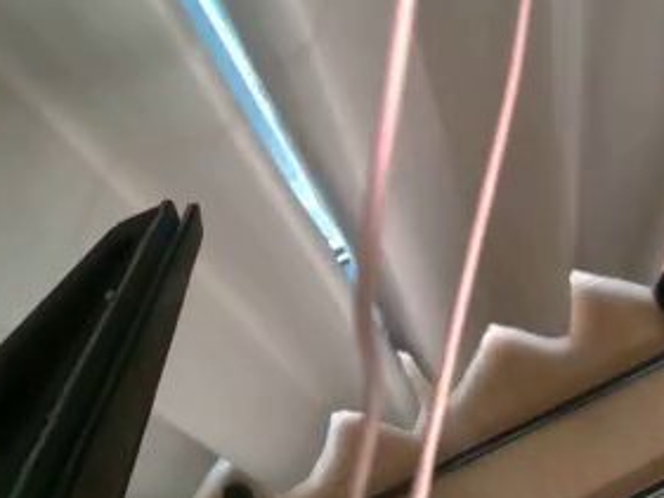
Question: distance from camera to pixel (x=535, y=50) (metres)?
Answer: about 0.567 m

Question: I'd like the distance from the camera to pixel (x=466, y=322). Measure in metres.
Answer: about 1.079 m

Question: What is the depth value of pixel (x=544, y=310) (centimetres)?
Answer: about 108.8 cm

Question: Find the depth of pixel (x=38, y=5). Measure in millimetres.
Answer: about 410 mm

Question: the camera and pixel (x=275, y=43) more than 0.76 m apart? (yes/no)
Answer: no

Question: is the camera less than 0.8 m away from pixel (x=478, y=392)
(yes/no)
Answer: no

